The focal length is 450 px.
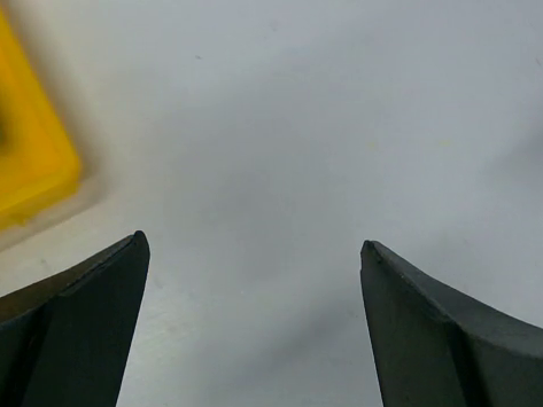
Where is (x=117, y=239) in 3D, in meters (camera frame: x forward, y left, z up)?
(0.369, 0.126, -0.029)

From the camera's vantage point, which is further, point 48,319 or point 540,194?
point 540,194

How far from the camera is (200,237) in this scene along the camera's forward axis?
37.6cm

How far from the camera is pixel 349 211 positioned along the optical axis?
39.7 centimetres

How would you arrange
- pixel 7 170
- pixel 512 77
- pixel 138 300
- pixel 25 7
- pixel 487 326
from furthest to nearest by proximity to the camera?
pixel 512 77 > pixel 25 7 > pixel 7 170 > pixel 138 300 > pixel 487 326

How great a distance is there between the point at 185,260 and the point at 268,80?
0.605 feet

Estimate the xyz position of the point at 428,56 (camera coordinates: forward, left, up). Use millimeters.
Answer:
(449, -159, 149)

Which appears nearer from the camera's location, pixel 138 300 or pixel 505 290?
pixel 138 300

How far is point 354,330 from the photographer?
0.369 metres

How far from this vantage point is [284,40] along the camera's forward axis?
0.436m

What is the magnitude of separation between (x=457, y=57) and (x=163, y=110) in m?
0.299

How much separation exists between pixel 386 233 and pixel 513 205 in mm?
128

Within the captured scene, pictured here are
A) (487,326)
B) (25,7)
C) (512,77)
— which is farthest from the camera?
(512,77)

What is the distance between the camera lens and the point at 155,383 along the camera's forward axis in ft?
1.123

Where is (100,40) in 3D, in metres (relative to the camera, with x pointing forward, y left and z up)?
(0.415, 0.160, 0.152)

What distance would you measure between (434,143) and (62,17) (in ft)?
1.216

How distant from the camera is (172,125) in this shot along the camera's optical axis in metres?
0.401

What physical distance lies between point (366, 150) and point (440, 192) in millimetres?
77

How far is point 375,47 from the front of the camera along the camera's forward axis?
44.6cm

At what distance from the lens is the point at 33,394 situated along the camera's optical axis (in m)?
0.081

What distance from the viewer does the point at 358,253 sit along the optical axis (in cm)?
38.7

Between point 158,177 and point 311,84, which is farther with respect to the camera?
point 311,84

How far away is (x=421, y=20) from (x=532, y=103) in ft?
0.460
